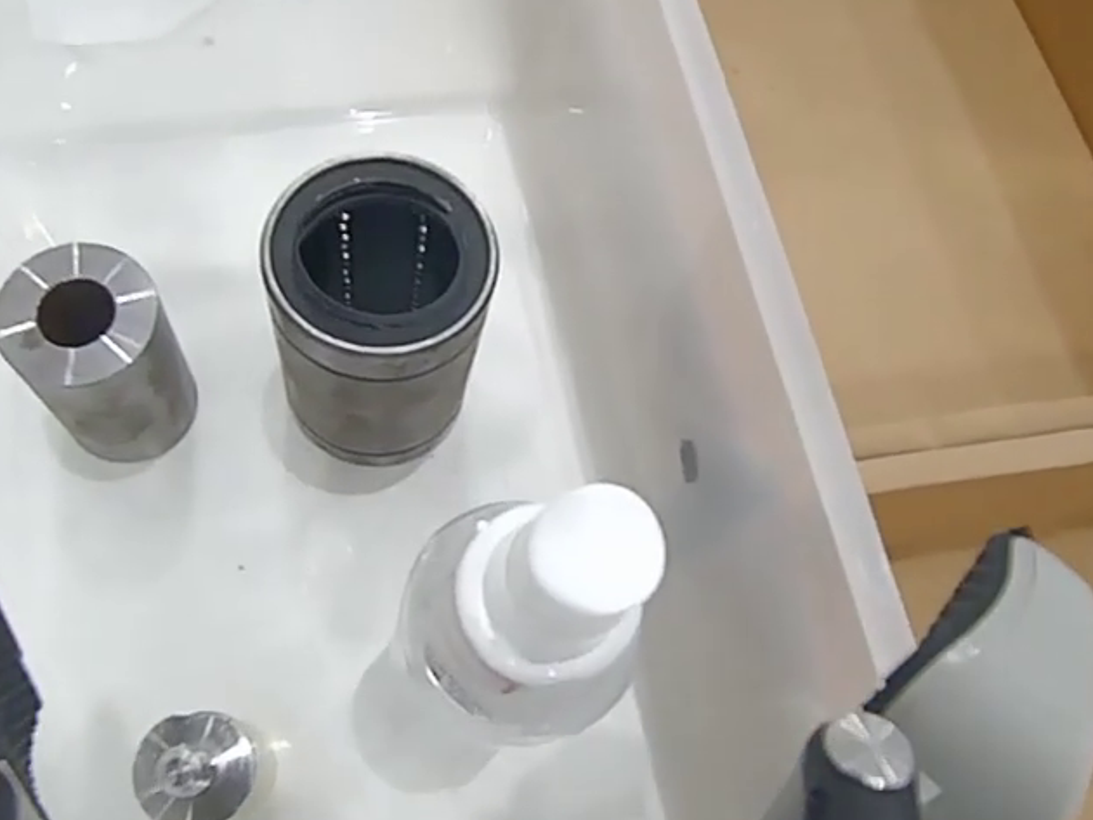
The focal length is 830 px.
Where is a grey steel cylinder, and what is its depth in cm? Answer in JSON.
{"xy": [94, 352], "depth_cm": 18.9}
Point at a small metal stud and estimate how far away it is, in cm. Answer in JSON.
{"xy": [203, 770], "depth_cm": 16.6}
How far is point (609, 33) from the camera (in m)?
0.199
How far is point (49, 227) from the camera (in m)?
0.254
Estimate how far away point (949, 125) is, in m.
0.287
